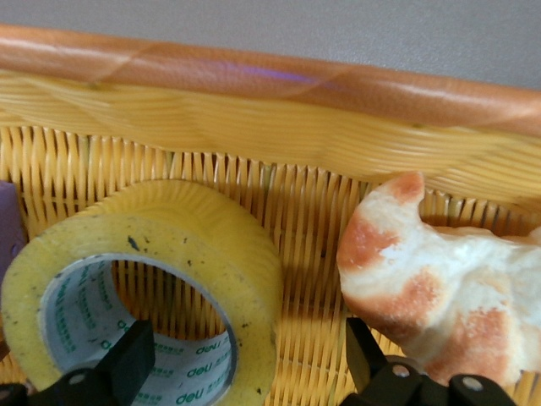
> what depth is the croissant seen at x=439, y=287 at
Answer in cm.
11.5 cm
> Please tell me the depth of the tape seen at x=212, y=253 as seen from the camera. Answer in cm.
11.4 cm
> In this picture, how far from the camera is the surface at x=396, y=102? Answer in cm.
7.7 cm
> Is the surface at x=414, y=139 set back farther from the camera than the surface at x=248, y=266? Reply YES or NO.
NO
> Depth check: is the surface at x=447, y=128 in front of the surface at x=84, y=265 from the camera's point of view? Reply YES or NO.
YES
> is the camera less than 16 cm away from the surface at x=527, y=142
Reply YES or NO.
YES
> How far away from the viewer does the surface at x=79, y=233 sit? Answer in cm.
11.6 cm
